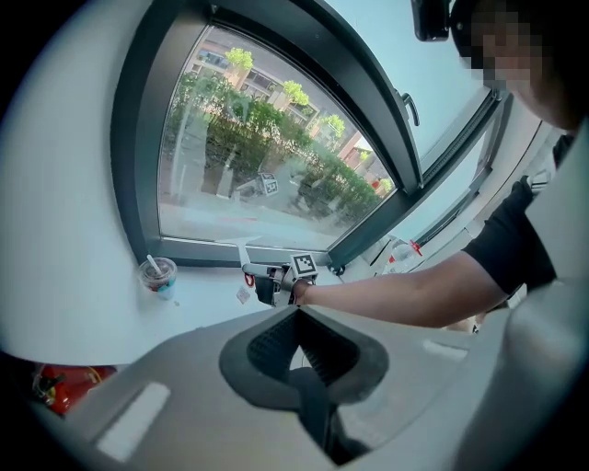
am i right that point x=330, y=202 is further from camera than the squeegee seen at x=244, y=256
yes
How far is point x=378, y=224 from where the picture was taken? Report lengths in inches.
The camera is 27.7 in from point x=378, y=224.
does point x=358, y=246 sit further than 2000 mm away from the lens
no
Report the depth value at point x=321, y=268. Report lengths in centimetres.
Estimated at 86.6 cm.
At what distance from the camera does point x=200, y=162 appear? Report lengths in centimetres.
Close to 28.1 cm.
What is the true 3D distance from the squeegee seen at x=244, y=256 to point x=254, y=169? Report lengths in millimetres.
250 mm
